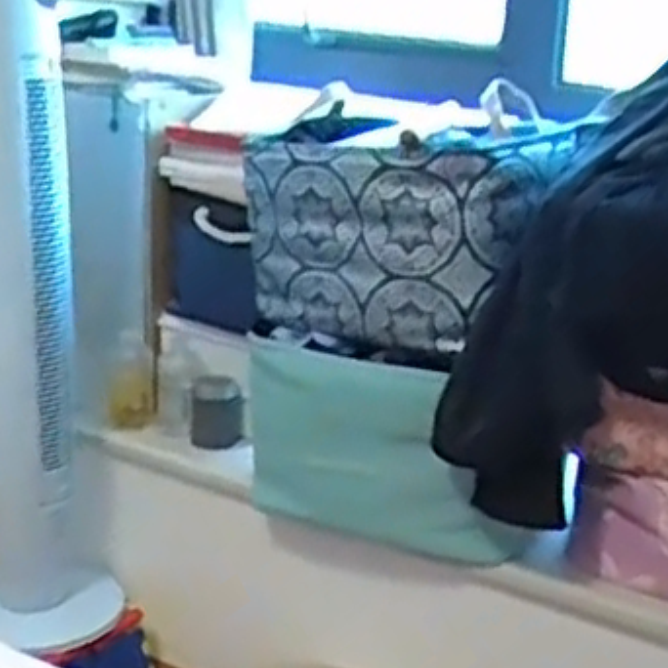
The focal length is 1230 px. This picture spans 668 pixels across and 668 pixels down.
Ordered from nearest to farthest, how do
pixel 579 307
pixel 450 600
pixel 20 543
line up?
pixel 579 307
pixel 450 600
pixel 20 543

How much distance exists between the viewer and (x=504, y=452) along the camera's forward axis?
1.527m

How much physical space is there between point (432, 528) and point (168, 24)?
3.520 feet

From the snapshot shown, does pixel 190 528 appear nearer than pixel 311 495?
No

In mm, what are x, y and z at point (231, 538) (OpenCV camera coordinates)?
(-157, 313, 1879)

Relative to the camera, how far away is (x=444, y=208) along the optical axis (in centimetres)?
152.1

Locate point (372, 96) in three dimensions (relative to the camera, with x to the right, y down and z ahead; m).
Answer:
(0.064, -0.392, 2.069)

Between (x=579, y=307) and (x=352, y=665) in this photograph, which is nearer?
(x=579, y=307)

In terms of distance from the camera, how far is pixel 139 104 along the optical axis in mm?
1931

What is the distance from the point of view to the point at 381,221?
5.097 feet

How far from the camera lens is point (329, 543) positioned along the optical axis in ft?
5.820

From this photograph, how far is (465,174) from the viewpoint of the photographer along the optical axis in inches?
59.94

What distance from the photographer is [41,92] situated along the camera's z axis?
1.661m

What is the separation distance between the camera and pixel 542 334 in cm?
148.5

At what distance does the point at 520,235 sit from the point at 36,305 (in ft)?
2.294

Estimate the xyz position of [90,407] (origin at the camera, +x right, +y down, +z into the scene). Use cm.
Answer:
(-38.2, 11.6, 194.6)

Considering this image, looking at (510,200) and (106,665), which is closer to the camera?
(510,200)

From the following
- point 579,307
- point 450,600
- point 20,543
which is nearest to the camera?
point 579,307

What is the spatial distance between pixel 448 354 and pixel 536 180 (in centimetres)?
24.4

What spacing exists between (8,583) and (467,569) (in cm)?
72.0

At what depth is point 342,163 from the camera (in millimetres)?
1589

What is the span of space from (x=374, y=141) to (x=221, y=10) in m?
0.749

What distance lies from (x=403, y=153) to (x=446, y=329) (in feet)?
0.729
